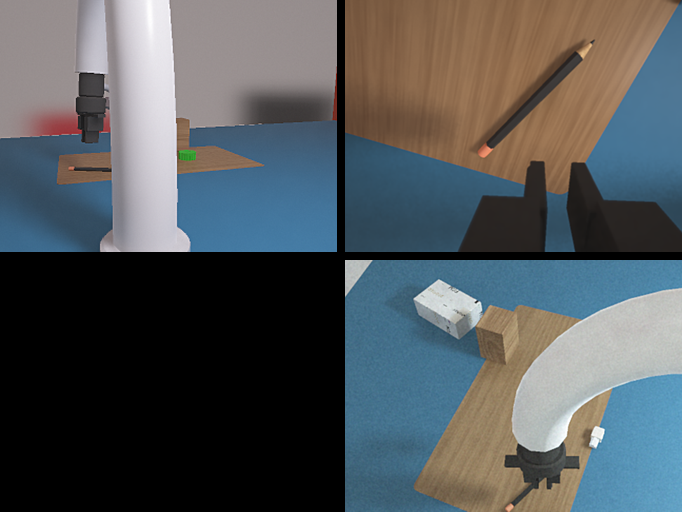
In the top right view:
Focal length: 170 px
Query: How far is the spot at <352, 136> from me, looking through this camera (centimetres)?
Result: ~16.0 cm
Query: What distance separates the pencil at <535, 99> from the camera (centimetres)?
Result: ~11.8 cm
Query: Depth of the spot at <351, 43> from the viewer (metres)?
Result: ~0.128 m
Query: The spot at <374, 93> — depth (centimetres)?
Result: ~14.1 cm
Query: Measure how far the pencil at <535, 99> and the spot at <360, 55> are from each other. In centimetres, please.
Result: ~12.6 cm
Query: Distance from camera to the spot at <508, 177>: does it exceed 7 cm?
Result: Yes
